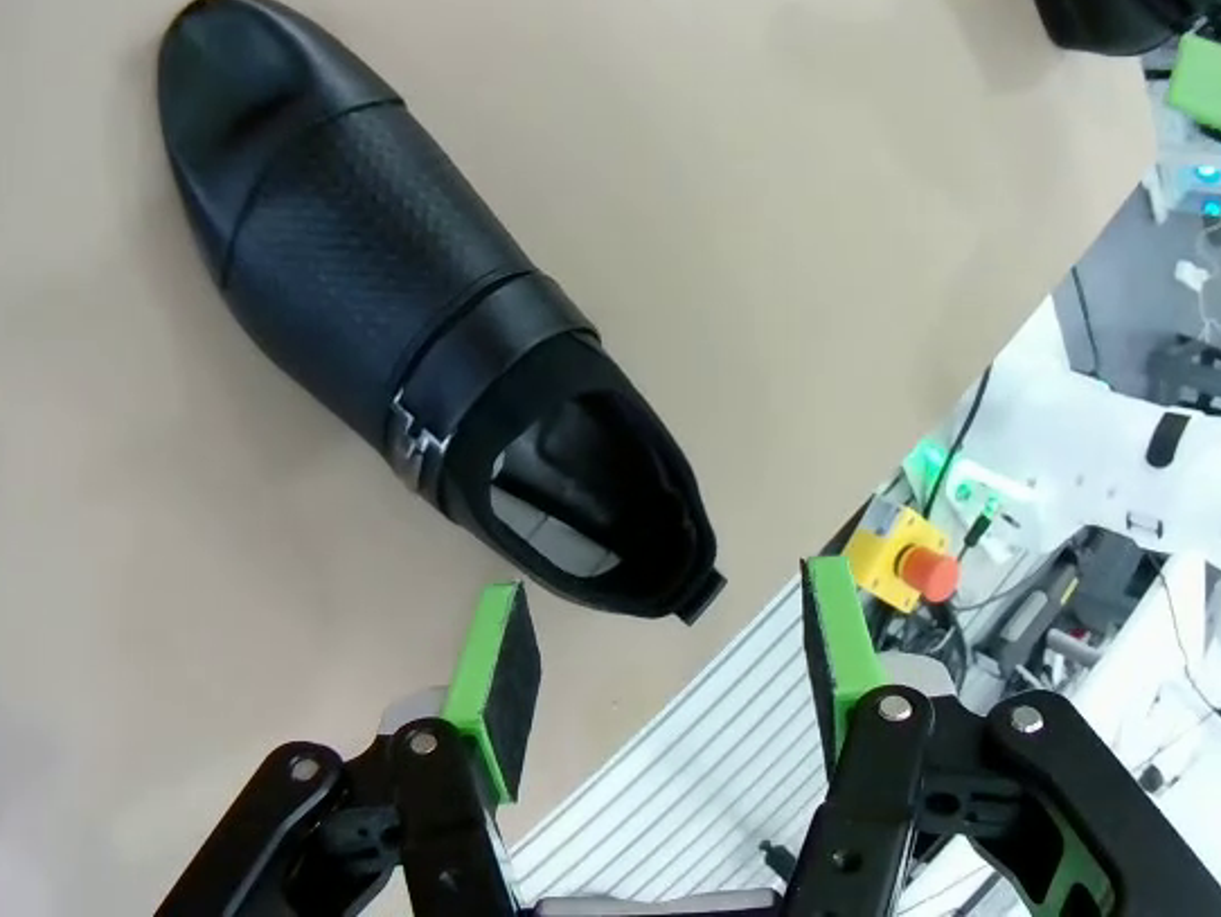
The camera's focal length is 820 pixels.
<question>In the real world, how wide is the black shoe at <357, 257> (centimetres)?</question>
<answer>Somewhere near 8.2 cm.</answer>
